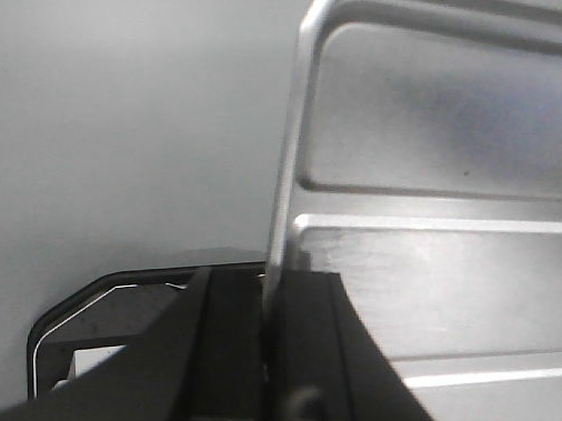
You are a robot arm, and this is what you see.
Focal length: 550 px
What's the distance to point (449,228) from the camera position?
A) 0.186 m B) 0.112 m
A) 0.186 m

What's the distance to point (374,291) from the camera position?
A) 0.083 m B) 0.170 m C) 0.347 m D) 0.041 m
B) 0.170 m

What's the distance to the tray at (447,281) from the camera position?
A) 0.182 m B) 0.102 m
A) 0.182 m

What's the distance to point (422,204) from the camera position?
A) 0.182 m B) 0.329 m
A) 0.182 m

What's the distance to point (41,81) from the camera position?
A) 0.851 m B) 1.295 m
A) 0.851 m

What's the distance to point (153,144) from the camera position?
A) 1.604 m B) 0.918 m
B) 0.918 m

